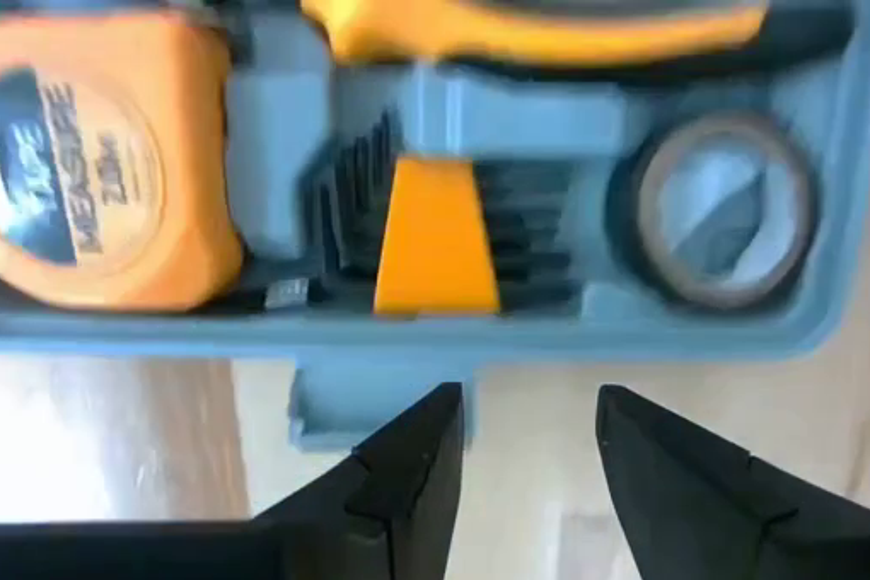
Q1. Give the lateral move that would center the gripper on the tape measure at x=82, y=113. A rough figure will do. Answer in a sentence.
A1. I need to move sideways to line up with the tape measure at x=82, y=113, and the move is 0.09 metres left.

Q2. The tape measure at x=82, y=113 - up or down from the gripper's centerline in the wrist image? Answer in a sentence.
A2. For the fingers to point right at the tape measure at x=82, y=113, the wrist-cam view says move up.

